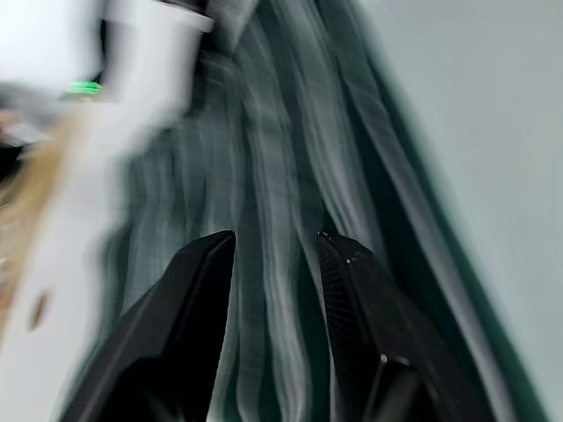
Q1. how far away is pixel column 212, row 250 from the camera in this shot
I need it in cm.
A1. 7

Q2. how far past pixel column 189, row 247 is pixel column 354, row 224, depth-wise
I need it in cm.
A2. 4

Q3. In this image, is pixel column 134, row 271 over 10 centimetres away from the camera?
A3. yes

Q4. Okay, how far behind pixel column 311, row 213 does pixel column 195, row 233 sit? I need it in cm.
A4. 5

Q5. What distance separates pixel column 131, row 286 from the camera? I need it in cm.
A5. 20

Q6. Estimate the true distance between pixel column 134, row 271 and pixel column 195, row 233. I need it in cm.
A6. 7

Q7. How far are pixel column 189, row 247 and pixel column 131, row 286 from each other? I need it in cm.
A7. 16

